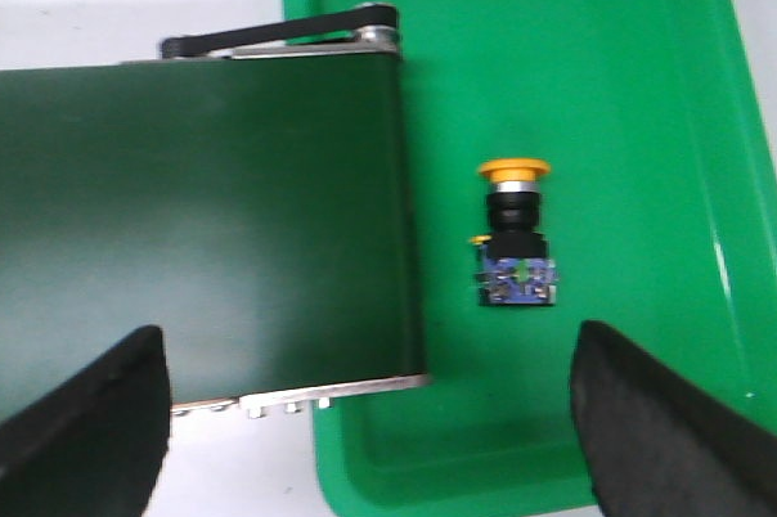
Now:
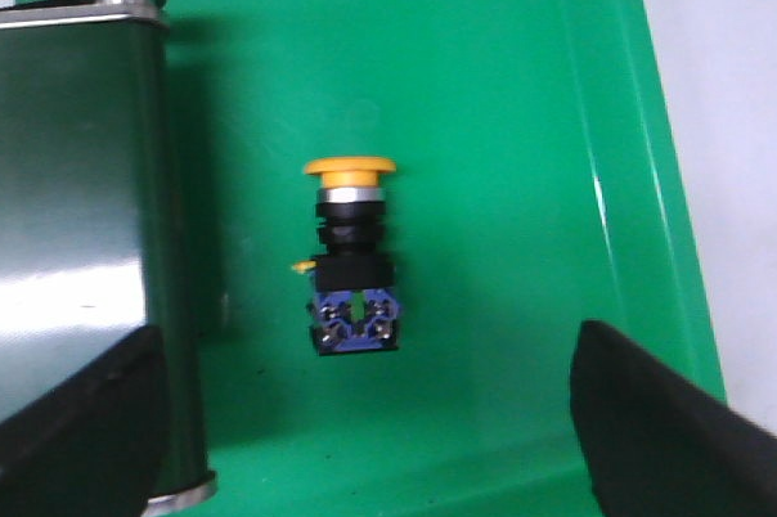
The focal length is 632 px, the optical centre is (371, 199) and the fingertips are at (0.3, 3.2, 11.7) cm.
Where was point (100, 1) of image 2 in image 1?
[362, 41]
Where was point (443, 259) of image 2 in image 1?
[583, 244]
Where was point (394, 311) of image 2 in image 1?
[549, 277]
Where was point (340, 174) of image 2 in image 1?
[509, 171]
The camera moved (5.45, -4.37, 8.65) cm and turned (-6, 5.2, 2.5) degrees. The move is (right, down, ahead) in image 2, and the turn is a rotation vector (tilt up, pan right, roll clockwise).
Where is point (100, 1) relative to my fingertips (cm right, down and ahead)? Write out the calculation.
Same point in image 1: (362, 41)
Lens distortion: small
With the camera's turn undone = (362, 41) rotated by (6, -5.2, -2.5) degrees = (294, -31)
Parallax in x = 294 - 100 = 194 px
Pixels from centre = 294 - 371 = -77 px
Depth = (focal length * move right - pixels from centre * move ahead) / parallax = (632 * 5.45 - (-77) * 8.65) / 194 = (3444.4 - (-666.05)) / 194 = 4110.45 / 194 = 21.2 cm
Right of the camera = (x - centre x) * depth / focal length = (100 - 371) * 21.2 / 632 = -9.1 cm
Down from the camera = (y - centre y) * depth / focal length = (1 - 199) * 21.2 / 632 = -6.6 cm
From the fingertips = (right, down, depth) - fingertips = (-9.1, -6.6, 21.2) - (0.3, 3.2, 11.7) = (-9.4, -9.8, 9.5) cm
Between the fingers? no
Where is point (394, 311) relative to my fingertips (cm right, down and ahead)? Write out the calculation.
Same point in image 1: (549, 277)
Lens distortion: small
With the camera's turn undone = (549, 277) rotated by (6, -5.2, -2.5) degrees = (489, 203)
Parallax in y = 203 - 311 = -108 px
Pixels from centre = 203 - 199 = 4 px
Depth = (focal length * move down - pixels from centre * move ahead) / parallax = (632 * (-4.37) - 4 * 8.65) / (-108) = (-2761.84 - 34.6) / (-108) = -2796.44 / (-108) = 25.9 cm
Right of the camera = (x - centre x) * depth / focal length = (394 - 371) * 25.9 / 632 = 0.9 cm
Down from the camera = (y - centre y) * depth / focal length = (311 - 199) * 25.9 / 632 = 4.6 cm
From the fingertips = (right, down, depth) - fingertips = (0.9, 4.6, 25.9) - (0.3, 3.2, 11.7) = (0.6, 1.4, 14.2) cm
Between the fingers? no
